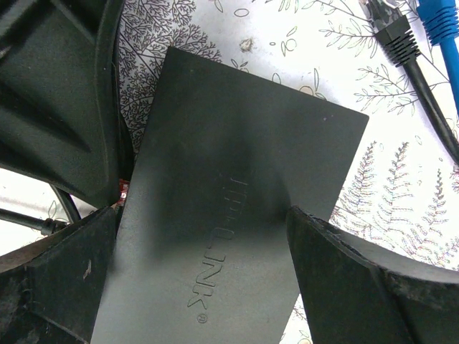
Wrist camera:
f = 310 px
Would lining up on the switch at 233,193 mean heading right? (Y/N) Y
